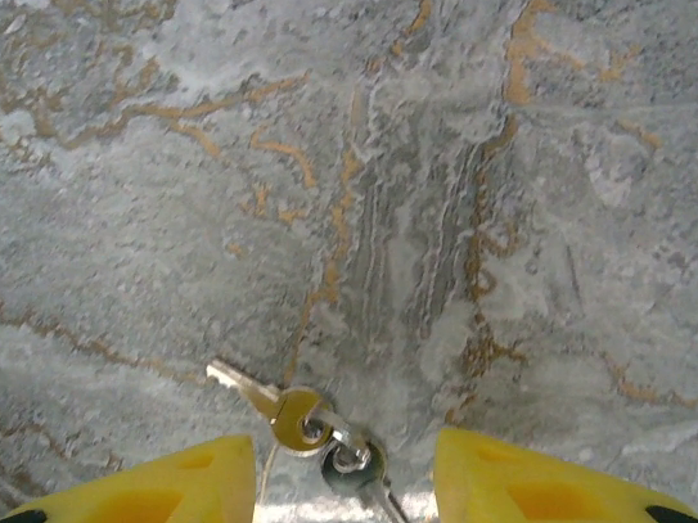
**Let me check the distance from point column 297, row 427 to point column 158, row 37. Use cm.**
About 8.4cm

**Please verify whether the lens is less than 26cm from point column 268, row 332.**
Yes

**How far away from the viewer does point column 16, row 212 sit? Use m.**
About 0.111m

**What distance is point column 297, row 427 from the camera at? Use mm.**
About 107mm

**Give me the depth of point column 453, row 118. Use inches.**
About 3.6in

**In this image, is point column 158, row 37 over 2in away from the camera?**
Yes

